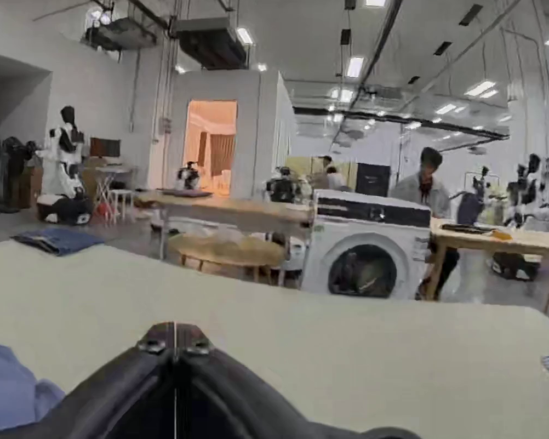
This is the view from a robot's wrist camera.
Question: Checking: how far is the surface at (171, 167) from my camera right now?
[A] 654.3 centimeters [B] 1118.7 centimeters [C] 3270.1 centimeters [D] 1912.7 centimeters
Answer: [A] 654.3 centimeters

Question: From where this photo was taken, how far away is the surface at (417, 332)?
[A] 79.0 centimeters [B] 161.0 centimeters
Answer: [A] 79.0 centimeters

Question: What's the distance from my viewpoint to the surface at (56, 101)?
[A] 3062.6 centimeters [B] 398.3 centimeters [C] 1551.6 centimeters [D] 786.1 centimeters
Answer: [B] 398.3 centimeters

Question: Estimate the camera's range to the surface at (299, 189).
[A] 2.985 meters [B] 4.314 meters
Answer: [A] 2.985 meters

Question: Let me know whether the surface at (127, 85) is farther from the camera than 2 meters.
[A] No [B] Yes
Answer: [B] Yes

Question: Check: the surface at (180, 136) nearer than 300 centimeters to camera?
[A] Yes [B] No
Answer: [B] No

